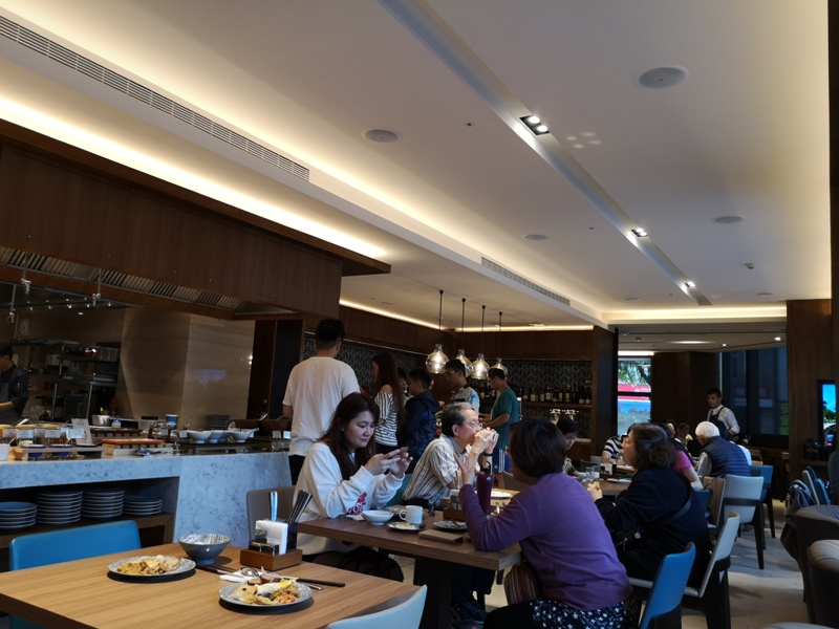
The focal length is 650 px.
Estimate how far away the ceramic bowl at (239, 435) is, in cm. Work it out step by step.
Endpoints: (226, 431), (255, 431)
Physical size ≈ 20.7 cm
Size in the image = 255 − 226 = 29 px
Distance from the camera = focal length × physical size / size in the image = 650 × 20.7 / 29 = 464.0 cm
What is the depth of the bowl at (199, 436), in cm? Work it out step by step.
Endpoints: (186, 433), (211, 433)
Physical size ≈ 16.0 cm
Size in the image = 211 − 186 = 25 px
Distance from the camera = focal length × physical size / size in the image = 650 × 16.0 / 25 = 416.0 cm
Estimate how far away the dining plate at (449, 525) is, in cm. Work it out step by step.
Endpoints: (432, 524), (466, 527)
Physical size ≈ 14.5 cm
Size in the image = √((466 − 432)² + (527 − 524)²) = 34 px
Distance from the camera = focal length × physical size / size in the image = 650 × 14.5 / 34 = 277.2 cm
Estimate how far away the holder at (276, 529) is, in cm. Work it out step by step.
Endpoints: (274, 488), (274, 571)
Physical size ≈ 25.3 cm
Size in the image = 571 − 488 = 83 px
Distance from the camera = focal length × physical size / size in the image = 650 × 25.3 / 83 = 198.1 cm
